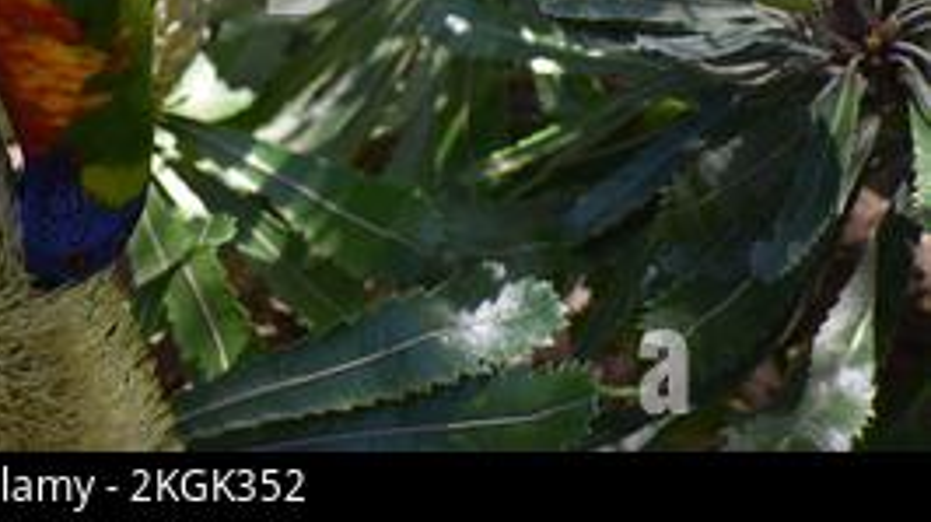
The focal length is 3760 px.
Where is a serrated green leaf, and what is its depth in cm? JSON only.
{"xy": [453, 418], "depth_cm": 91.3}
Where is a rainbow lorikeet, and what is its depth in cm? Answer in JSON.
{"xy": [12, 12], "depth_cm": 93.7}
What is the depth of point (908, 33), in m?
0.970
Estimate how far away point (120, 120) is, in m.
0.960
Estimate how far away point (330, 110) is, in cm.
112.7
